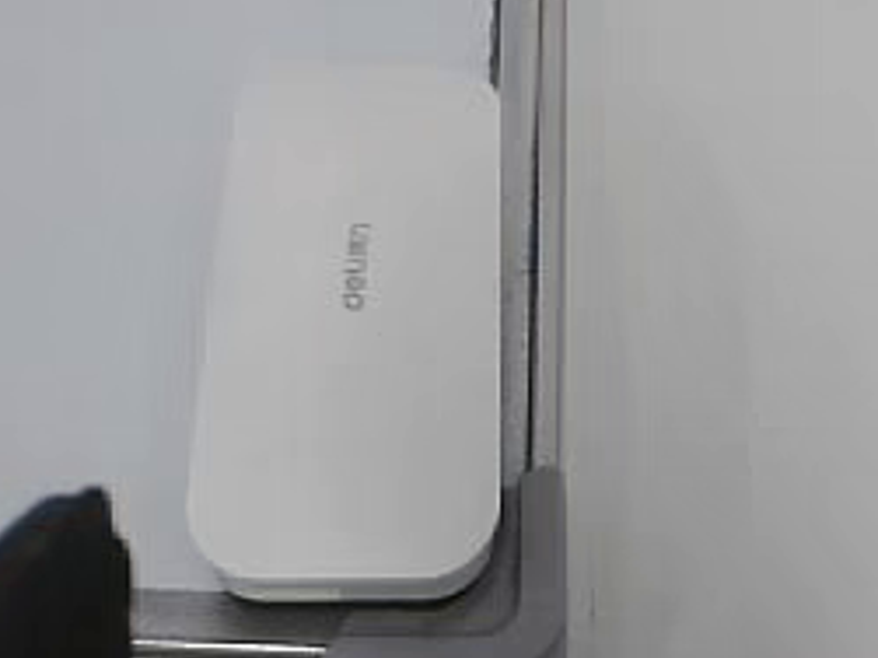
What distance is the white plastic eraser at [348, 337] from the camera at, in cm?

roughly 37.2cm

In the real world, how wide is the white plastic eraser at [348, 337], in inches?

roughly 2.4in

